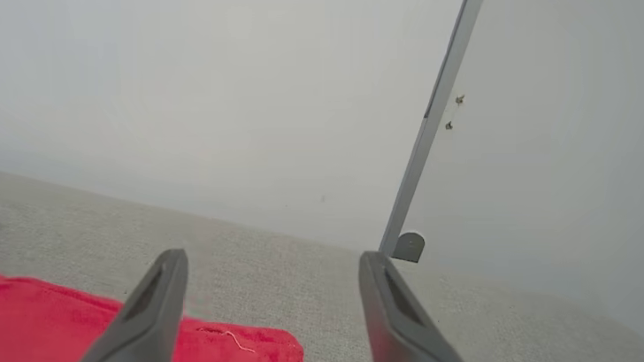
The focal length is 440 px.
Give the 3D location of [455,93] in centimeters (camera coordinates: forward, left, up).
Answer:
(64.8, -18.3, 12.0)

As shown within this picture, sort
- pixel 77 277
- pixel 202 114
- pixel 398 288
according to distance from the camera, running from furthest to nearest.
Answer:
pixel 202 114
pixel 77 277
pixel 398 288

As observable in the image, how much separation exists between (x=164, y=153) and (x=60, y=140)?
163mm

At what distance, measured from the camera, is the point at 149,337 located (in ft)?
0.251

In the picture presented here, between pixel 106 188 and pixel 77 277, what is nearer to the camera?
pixel 77 277

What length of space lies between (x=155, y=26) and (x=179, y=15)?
0.036 meters

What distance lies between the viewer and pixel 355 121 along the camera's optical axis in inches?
23.70

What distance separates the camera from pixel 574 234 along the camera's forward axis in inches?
28.91

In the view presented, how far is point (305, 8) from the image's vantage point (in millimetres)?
547

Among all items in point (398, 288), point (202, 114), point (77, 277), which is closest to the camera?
point (398, 288)

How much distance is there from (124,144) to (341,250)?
1.265 ft

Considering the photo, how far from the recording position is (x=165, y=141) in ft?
2.047

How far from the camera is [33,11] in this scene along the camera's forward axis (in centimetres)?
55.6

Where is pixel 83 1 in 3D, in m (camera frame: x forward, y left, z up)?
(0.550, 0.306, 0.232)

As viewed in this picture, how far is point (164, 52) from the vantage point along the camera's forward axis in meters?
0.573

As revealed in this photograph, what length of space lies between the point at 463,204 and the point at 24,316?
0.620 m

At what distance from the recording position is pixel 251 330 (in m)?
0.290

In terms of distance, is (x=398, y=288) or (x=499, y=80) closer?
(x=398, y=288)

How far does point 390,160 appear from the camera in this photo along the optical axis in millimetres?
624

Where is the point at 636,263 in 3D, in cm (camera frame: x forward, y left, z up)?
(75.4, -50.9, -13.5)

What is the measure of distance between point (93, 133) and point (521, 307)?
0.592 meters

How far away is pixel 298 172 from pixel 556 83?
37.0cm

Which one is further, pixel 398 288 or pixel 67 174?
pixel 67 174
